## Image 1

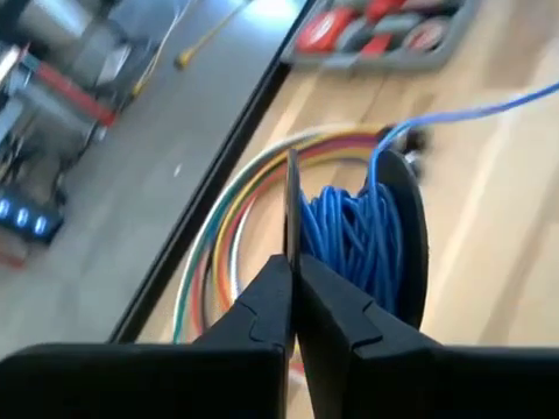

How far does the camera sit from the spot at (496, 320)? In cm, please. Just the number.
25.4
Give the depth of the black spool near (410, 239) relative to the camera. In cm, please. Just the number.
12.0
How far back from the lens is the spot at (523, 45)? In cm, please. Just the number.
34.2
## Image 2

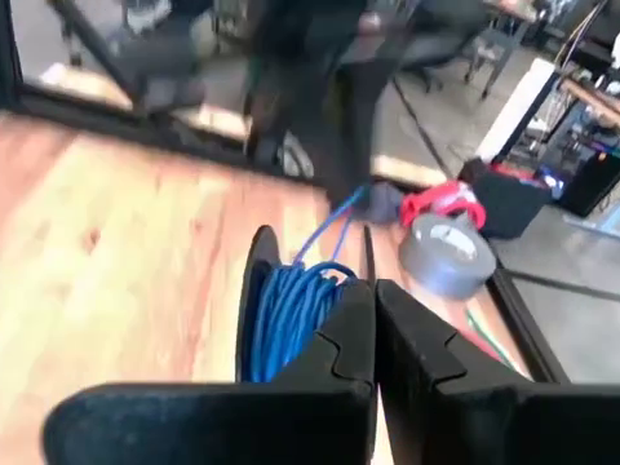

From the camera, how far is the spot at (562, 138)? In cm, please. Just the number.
311.4
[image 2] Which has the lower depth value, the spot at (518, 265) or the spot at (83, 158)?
spot at (83, 158)
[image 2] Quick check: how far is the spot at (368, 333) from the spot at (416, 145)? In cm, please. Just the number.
322.0
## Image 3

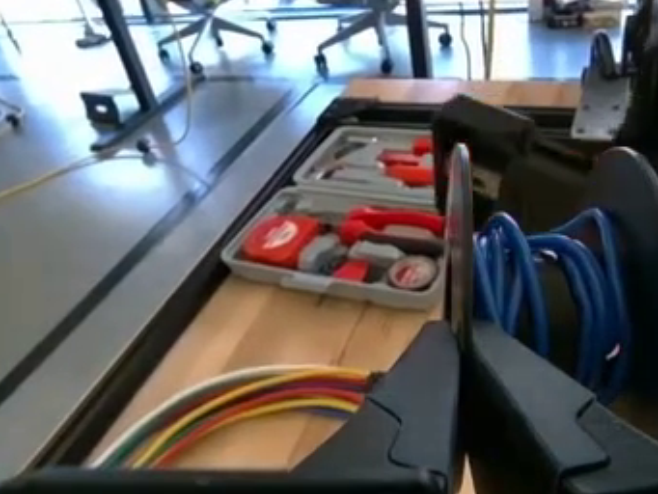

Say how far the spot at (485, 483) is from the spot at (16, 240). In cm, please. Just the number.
266.9
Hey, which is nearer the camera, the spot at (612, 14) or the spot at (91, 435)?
spot at (91, 435)
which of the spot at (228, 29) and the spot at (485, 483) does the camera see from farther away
spot at (228, 29)
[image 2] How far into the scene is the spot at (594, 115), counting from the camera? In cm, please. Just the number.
300.0
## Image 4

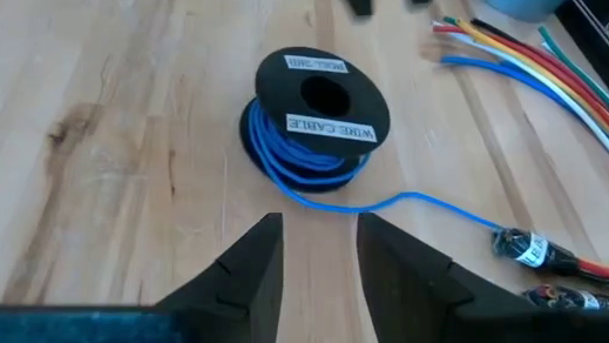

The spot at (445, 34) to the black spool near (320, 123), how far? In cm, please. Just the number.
22.1
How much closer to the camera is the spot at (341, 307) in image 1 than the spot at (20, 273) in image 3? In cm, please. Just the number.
220.4
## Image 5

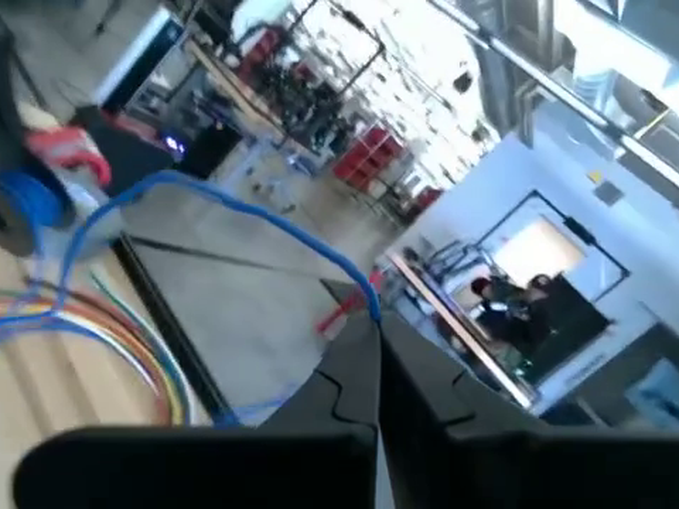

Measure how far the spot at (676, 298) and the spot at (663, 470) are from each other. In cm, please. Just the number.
443.9
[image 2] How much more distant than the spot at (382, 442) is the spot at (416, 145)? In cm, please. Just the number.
272.6
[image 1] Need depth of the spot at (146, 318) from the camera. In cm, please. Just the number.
42.0
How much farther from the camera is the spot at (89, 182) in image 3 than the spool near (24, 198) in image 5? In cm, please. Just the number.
247.0
